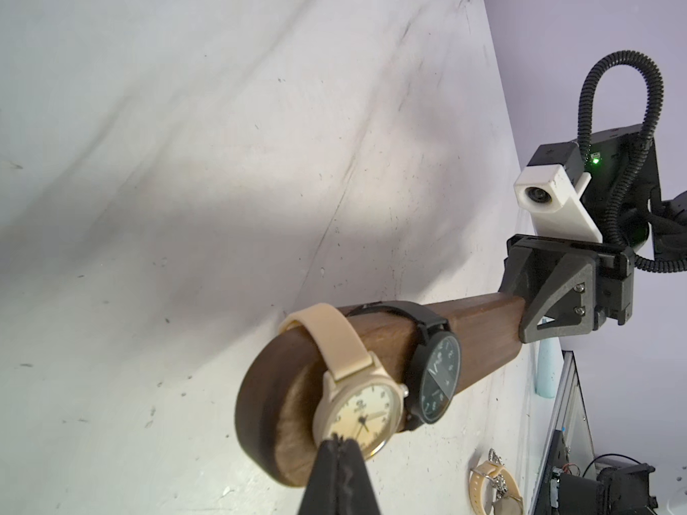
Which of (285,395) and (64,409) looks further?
(64,409)

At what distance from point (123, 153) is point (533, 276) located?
1.042 ft

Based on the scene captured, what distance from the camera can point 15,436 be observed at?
4.68 inches

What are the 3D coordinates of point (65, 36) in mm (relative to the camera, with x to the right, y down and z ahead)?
(-116, -87, 144)

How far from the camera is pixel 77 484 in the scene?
129 millimetres

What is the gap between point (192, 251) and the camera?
0.172 meters

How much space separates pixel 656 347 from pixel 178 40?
0.879 meters

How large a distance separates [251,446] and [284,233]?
0.429 ft

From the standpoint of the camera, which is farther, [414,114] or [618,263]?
[414,114]

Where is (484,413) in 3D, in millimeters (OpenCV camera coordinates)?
(164, 172, 396)

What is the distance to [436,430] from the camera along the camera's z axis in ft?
1.046

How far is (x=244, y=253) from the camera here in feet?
0.633

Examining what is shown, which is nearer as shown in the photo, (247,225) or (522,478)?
(247,225)

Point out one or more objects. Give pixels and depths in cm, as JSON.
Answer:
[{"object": "black watch", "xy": [437, 376], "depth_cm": 15.0}, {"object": "beige watch", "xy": [360, 413], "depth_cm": 10.6}]

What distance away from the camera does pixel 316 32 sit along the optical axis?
10.24 inches

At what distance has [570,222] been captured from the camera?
0.960 feet

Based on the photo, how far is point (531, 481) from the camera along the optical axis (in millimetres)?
486

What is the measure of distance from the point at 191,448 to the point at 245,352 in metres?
0.049
